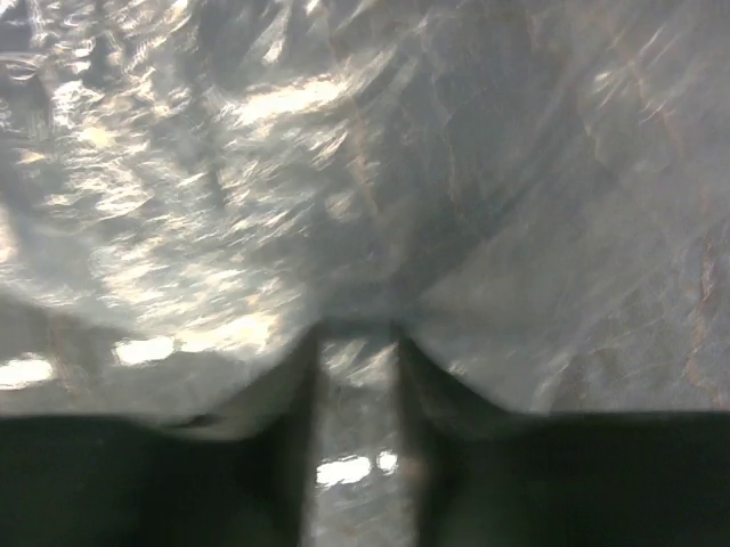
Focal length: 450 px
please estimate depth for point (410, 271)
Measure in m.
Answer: ~0.153m
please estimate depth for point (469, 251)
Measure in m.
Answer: ~0.152m
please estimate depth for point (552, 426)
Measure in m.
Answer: ~0.033m
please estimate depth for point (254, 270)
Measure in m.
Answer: ~0.151m
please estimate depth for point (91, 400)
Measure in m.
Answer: ~0.159m
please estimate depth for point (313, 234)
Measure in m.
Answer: ~0.149m
